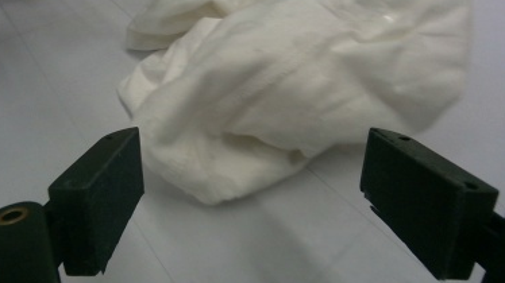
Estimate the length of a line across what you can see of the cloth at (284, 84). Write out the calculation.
Physical size: about 20.5 cm
Edges: (120, 84), (462, 84)
Size in the image = 462 - 120 = 342 px
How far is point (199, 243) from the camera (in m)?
0.145
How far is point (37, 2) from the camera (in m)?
0.300
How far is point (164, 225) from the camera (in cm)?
15.1
